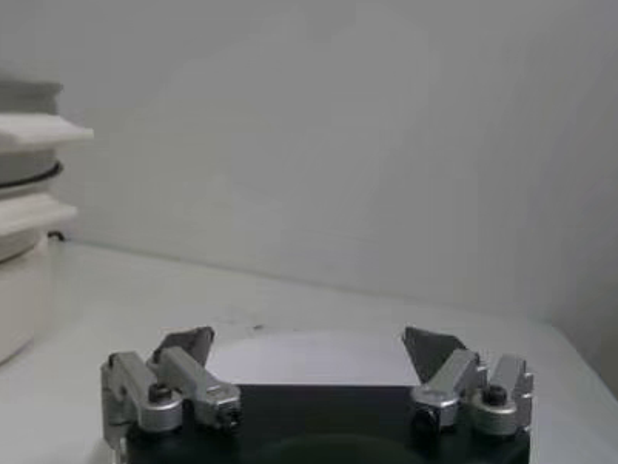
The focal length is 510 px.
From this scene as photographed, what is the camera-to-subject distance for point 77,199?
68.5cm

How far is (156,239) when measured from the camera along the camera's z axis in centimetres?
68.2

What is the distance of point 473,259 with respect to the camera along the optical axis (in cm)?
62.4

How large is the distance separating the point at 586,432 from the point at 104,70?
646 millimetres

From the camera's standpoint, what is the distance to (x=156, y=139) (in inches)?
25.45

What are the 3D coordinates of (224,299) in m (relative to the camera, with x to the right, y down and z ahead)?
(-0.098, 0.078, 0.581)

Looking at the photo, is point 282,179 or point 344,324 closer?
point 344,324

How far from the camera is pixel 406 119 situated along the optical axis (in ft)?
1.945

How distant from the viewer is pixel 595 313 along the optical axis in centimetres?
61.9

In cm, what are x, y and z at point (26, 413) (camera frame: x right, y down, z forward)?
(-19.8, 12.7, 34.6)

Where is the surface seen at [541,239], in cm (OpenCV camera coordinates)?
(27.3, 0.9, 60.6)

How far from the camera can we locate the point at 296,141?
24.37 inches

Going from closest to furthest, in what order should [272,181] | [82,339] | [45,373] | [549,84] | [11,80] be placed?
[11,80] < [45,373] < [82,339] < [549,84] < [272,181]

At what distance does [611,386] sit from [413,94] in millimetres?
434

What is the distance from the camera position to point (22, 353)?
41.6cm

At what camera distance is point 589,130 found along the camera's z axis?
1.857 ft

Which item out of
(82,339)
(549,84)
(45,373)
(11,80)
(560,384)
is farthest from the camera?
(549,84)

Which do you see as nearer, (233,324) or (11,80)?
(11,80)

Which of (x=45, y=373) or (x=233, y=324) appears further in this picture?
(x=233, y=324)

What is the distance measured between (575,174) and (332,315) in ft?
1.043

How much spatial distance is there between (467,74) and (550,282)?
0.875 feet

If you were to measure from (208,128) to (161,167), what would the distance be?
8.5cm

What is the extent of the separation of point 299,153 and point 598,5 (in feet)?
1.171
